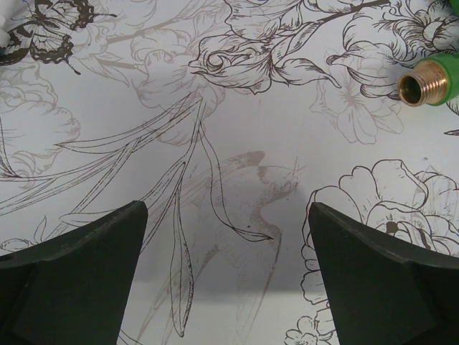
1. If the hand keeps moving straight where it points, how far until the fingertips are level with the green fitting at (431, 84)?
4.7 centimetres
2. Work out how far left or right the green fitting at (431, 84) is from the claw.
11.2 centimetres right
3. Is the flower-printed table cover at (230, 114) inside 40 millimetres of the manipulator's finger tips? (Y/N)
N
